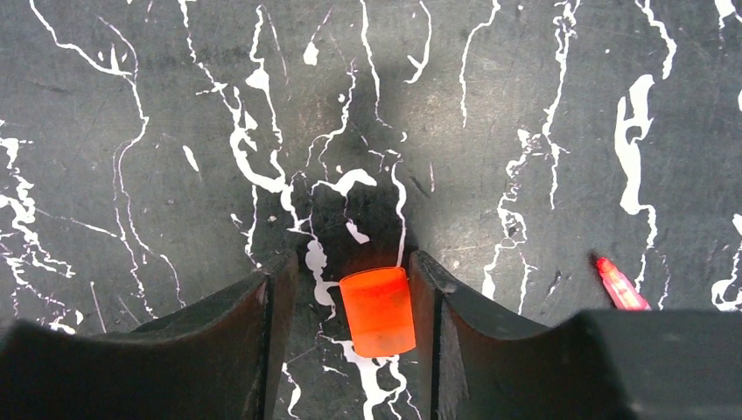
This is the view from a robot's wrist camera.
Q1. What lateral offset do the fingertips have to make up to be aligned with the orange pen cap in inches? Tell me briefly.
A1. Probably 0.4 in to the right.

